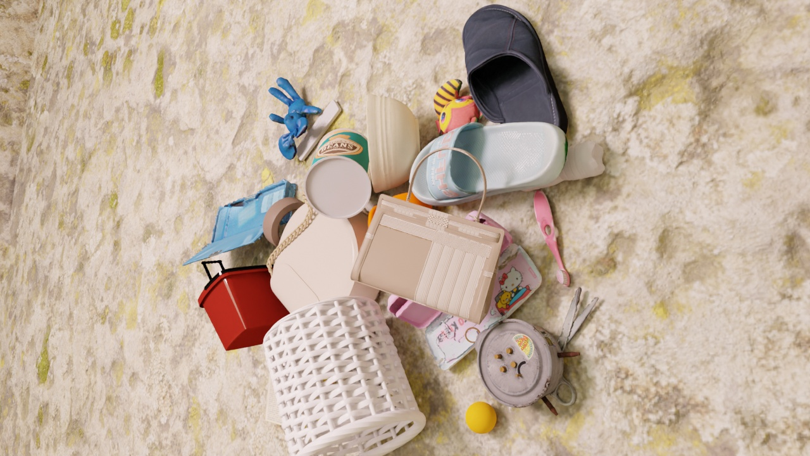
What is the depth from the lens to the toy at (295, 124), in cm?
111.3
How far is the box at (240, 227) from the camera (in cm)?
114.4
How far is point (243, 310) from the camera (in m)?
1.00
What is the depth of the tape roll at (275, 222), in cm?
104.3
